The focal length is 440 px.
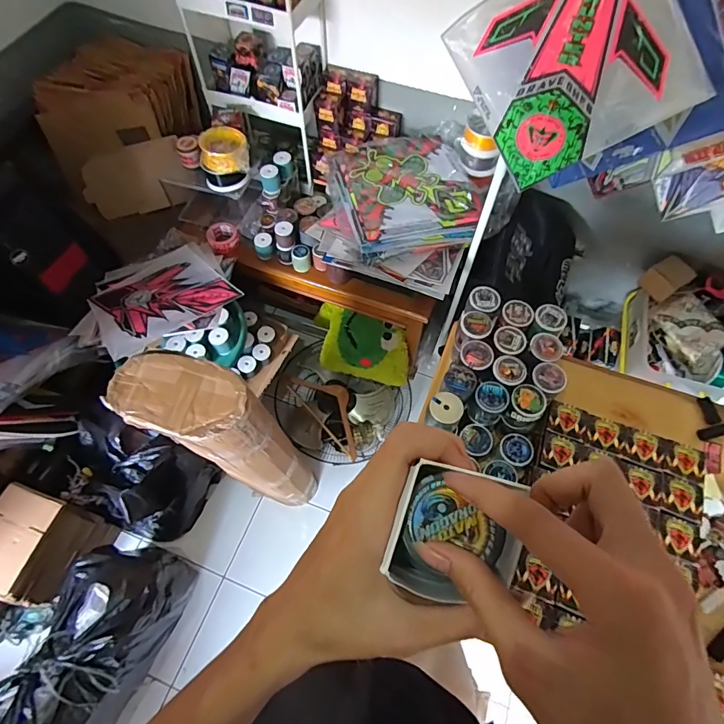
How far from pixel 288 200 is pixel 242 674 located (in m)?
1.456

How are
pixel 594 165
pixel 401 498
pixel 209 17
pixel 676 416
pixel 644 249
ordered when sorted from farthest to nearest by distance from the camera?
pixel 644 249 > pixel 209 17 > pixel 594 165 > pixel 676 416 > pixel 401 498

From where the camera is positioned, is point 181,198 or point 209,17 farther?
point 181,198

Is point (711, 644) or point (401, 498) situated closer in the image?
point (401, 498)

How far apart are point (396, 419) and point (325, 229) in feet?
2.447

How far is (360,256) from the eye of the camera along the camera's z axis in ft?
4.050

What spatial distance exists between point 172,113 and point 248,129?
9.98 inches

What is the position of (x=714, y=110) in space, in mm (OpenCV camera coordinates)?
(617, -440, 780)

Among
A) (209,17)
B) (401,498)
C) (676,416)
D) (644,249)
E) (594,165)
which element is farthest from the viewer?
(644,249)

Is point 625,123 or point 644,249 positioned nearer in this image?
point 625,123

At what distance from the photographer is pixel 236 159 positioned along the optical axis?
1.268 metres

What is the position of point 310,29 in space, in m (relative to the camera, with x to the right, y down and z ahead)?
(-0.146, -0.942, 1.261)

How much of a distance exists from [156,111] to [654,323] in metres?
1.774

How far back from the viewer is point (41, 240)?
3.931 ft

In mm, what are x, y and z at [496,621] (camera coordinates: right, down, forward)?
(59, 114, 195)

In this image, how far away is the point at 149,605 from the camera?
1.032 metres

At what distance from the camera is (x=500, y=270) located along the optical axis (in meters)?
1.327

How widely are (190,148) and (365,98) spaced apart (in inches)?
21.72

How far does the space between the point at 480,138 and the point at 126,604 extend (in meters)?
1.516

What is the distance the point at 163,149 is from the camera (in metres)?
1.584

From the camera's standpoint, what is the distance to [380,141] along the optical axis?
1392 millimetres

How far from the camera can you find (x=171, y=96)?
58.32 inches

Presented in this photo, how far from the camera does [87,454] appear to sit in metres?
1.429
